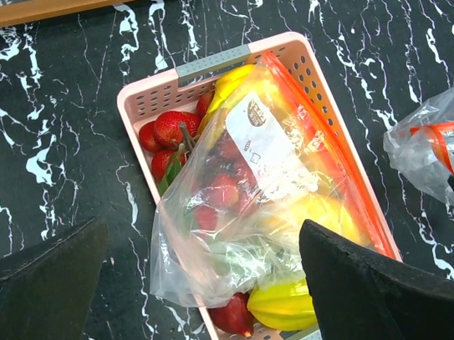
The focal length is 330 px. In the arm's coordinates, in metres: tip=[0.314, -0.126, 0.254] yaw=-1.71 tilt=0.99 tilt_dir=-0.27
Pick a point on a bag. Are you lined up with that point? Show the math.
Bag: pixel (265, 170)
Going straight down, the gripper lands at: (171, 219)
Gap right in the picture ≈ 0.089 m
Gap up in the picture ≈ 0.048 m
Picture right, in the arm's axes = (cos(yaw), sin(yaw)) = (cos(-1.71), sin(-1.71)) = (-0.139, -0.990)
Picture up, in the arm's axes = (-sin(yaw), cos(yaw)) = (0.990, -0.139)
Move = gap right × picture right + gap up × picture up = 0.089 × (-0.139, -0.990) + 0.048 × (0.990, -0.139) = (0.035, -0.095) m
Goal = tip + move = (0.314, -0.126) + (0.035, -0.095) = (0.349, -0.221) m
Distance to move = √(0.035² + (-0.095)²) = 0.101 m
Lined up (within 0.02 m)? 0.101 ≥ 0.02, so no
